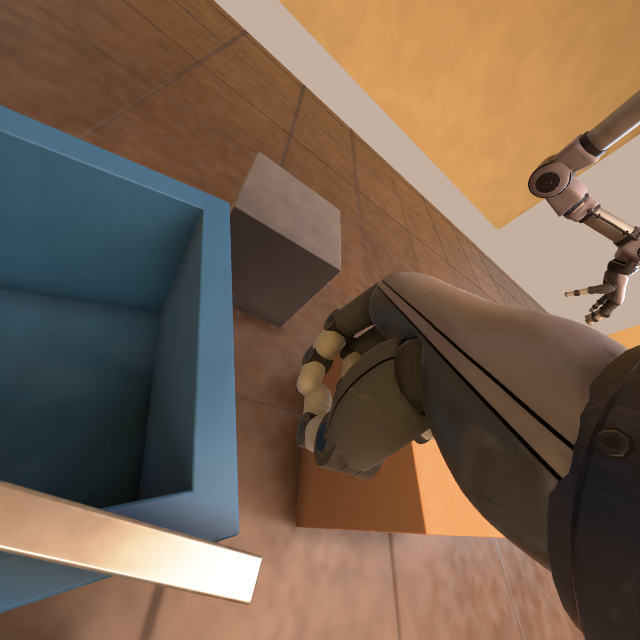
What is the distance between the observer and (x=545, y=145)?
141.75 inches

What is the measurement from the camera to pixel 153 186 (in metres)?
0.262

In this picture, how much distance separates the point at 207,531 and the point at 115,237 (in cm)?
30.5

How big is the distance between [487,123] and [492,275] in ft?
7.966

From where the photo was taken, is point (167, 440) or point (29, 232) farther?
point (29, 232)

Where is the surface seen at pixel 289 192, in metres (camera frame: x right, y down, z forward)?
(-0.057, -0.237, 0.497)

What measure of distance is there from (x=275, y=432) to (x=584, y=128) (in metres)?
5.287

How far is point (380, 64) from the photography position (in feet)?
9.957

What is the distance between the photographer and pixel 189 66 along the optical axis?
0.954 meters

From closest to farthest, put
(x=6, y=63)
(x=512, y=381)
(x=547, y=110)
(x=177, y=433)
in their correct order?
1. (x=512, y=381)
2. (x=177, y=433)
3. (x=6, y=63)
4. (x=547, y=110)

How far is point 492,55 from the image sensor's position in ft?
9.659

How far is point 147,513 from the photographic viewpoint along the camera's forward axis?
0.148 m

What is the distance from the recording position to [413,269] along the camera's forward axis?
4.282 feet

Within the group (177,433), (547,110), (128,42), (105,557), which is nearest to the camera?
(105,557)

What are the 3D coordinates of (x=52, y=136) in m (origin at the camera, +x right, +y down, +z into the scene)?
(-0.224, -0.154, 0.223)

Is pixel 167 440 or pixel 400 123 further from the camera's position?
pixel 400 123

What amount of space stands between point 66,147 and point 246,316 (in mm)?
379

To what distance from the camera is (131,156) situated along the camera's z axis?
599 millimetres

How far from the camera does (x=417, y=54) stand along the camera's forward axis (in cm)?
296.0

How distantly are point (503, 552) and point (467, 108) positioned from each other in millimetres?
4379

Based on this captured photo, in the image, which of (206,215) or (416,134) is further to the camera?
(416,134)

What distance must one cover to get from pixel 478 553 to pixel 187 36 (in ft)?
6.446

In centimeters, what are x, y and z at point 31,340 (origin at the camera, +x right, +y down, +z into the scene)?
(-35.4, 2.5, 32.8)
